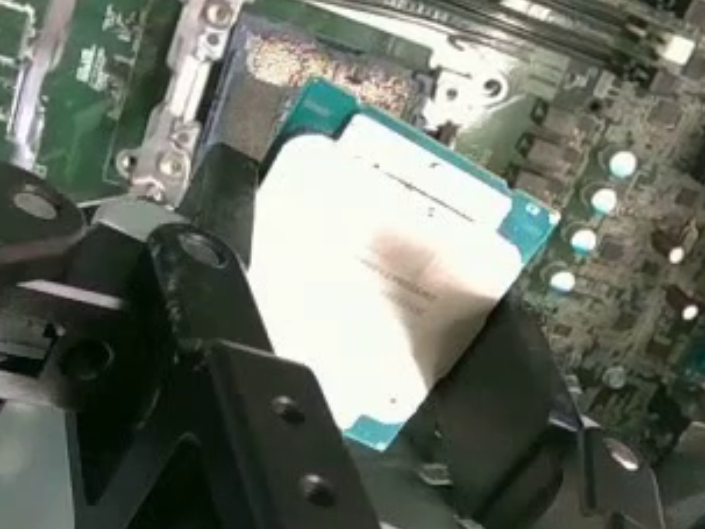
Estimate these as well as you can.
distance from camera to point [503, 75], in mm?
About 278 millimeters.
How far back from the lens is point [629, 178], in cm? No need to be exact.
About 29 centimeters.
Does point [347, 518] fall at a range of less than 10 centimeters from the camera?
Yep.
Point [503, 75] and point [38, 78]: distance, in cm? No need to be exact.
About 14 centimeters.
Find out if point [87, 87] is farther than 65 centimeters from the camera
Nope.
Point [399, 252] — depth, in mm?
About 147 millimeters.
